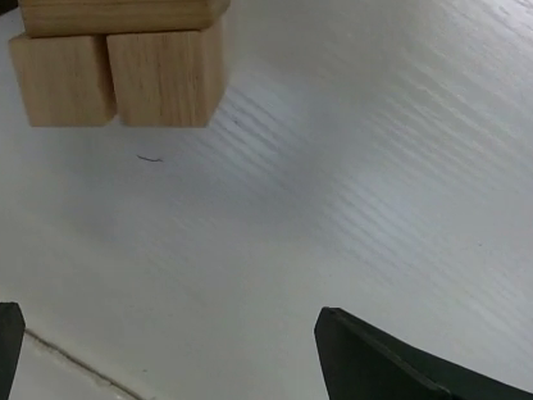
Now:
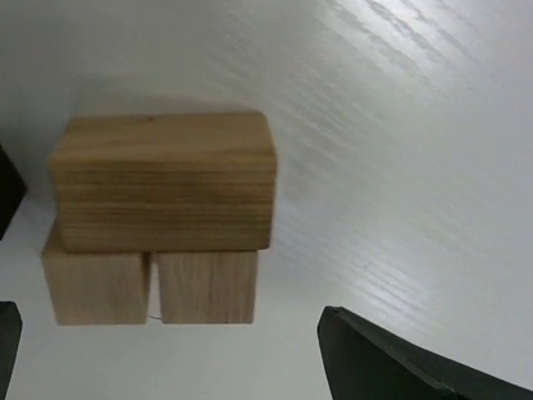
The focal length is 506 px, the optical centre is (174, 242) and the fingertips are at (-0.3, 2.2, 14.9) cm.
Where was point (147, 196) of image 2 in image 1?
out of view
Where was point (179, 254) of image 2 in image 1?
[126, 35]
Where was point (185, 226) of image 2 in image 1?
out of view
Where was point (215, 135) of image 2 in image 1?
out of view
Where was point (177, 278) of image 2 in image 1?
[127, 67]
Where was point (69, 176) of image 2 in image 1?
out of view
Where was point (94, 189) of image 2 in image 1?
out of view
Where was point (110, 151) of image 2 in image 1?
out of view
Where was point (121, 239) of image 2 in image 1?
[72, 18]
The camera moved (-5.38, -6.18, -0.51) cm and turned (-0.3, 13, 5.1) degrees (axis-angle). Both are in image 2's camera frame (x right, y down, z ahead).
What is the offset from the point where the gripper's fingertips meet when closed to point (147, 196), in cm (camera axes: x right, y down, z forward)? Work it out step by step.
Match in image 1: out of view, so can't triangulate
Depth by eye ≈ 13.4 cm
Right of the camera = (x - centre x) * depth / focal length = (147 - 174) * 13.4 / 506 = -0.7 cm
Down from the camera = (y - centre y) * depth / focal length = (196 - 242) * 13.4 / 506 = -1.2 cm
Offset = (right, down, depth) - fingertips = (-0.7, -1.2, 13.4) - (-0.3, 2.2, 14.9) = (-0.4, -3.4, -1.5) cm
If I closed now, would that point be between the fingertips? no
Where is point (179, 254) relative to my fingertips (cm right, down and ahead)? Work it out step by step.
Match in image 1: (126, 35)
Lens distortion: small
Without the rotation = (126, 35) rotated by (0.3, -13, -5.1) degrees = (-15, 31)
Parallax in y = 31 - 254 = -223 px
Pixels from centre = 31 - 242 = -211 px
Depth = (focal length * move down - pixels from centre * move ahead) / parallax = (506 * (-6.18) - (-211) * (-0.51)) / (-223) = (-3127.08 - 107.61) / (-223) = -3234.69 / (-223) = 14.5 cm
Right of the camera = (x - centre x) * depth / focal length = (179 - 174) * 14.5 / 506 = 0.1 cm
Down from the camera = (y - centre y) * depth / focal length = (254 - 242) * 14.5 / 506 = 0.3 cm
Offset = (right, down, depth) - fingertips = (0.1, 0.3, 14.5) - (-0.3, 2.2, 14.9) = (0.4, -1.9, -0.4) cm
If I closed now, would that point be between the fingertips? maybe
